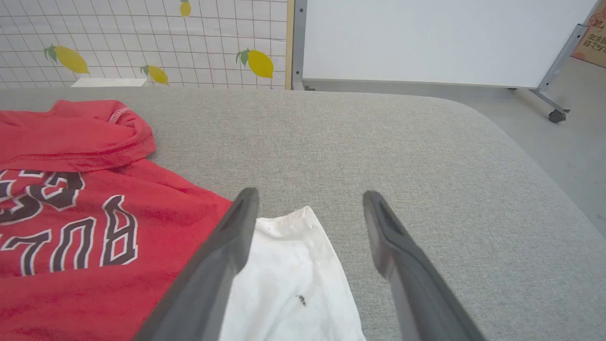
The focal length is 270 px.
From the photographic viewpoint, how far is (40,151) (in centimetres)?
22.6

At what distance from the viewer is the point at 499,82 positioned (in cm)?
116.6

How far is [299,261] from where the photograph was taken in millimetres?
201

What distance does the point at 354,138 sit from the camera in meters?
0.327

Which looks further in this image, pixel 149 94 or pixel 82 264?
pixel 149 94

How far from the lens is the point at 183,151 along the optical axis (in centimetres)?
27.9

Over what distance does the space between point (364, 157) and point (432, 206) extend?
8.7 centimetres

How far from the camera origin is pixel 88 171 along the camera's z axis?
23.4 cm

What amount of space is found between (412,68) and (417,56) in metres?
0.049

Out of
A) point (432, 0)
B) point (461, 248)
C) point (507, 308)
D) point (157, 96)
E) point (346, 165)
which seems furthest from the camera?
point (432, 0)

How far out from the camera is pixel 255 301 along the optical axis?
179 millimetres

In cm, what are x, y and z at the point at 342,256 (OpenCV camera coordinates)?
(3.2, 6.8, 21.1)

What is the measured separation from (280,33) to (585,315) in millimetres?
845

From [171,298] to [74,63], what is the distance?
42.02 inches

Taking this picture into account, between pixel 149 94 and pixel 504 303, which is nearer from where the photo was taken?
pixel 504 303

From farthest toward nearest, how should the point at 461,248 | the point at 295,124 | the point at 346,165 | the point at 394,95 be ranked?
the point at 394,95 → the point at 295,124 → the point at 346,165 → the point at 461,248

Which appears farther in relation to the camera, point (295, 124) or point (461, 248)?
point (295, 124)

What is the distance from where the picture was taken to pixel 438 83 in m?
1.164

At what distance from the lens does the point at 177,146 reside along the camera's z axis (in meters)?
0.284

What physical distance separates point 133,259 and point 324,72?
1019mm

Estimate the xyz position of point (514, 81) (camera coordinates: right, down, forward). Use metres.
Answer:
(0.943, -0.399, 1.163)

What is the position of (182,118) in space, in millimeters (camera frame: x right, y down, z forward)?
(-150, -65, 329)

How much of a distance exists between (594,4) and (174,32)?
59.83 inches
